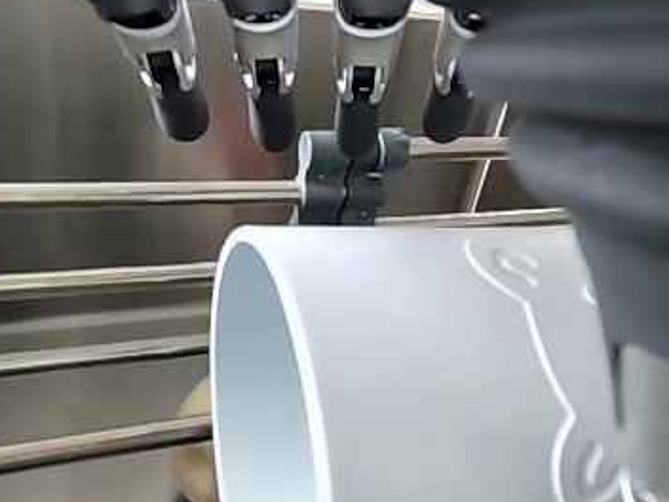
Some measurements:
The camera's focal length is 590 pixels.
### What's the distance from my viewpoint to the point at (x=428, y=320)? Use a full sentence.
In this image, the depth of the point at (x=428, y=320) is roughly 8.4 cm.

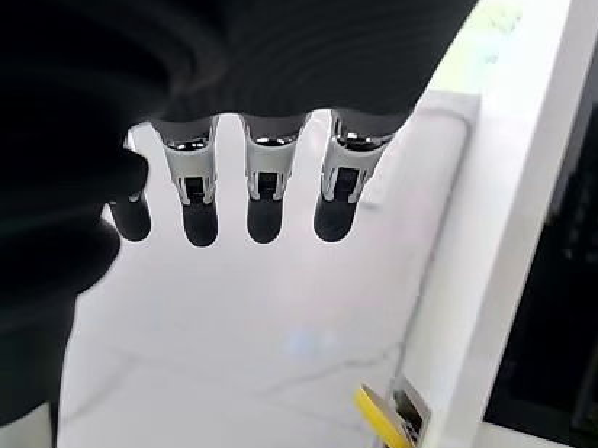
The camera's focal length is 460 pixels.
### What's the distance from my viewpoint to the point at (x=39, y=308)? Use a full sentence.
In this image, the depth of the point at (x=39, y=308) is roughly 5.5 cm.

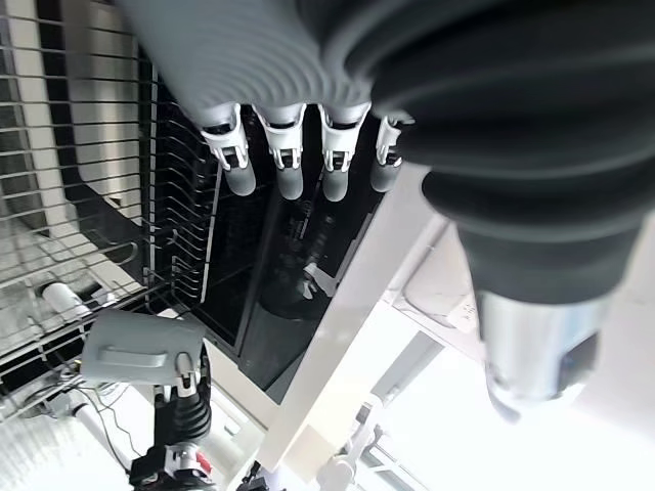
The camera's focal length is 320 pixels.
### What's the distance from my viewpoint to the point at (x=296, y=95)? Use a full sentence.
In this image, the depth of the point at (x=296, y=95) is roughly 6.8 cm.

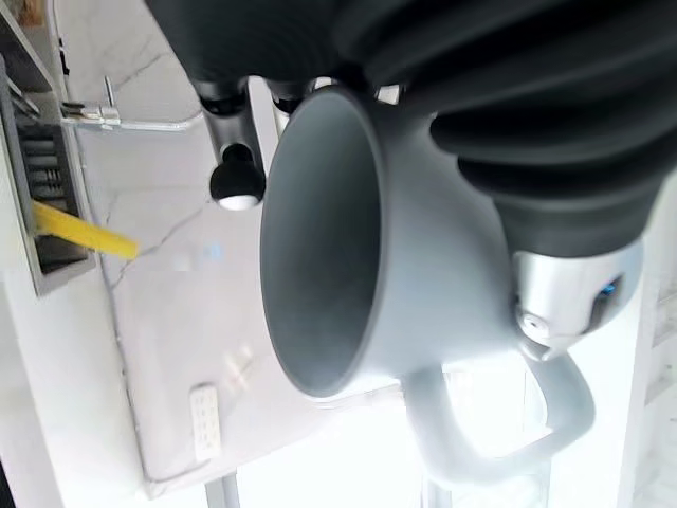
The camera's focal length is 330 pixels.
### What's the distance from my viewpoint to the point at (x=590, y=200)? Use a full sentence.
In this image, the depth of the point at (x=590, y=200) is roughly 5.2 cm.

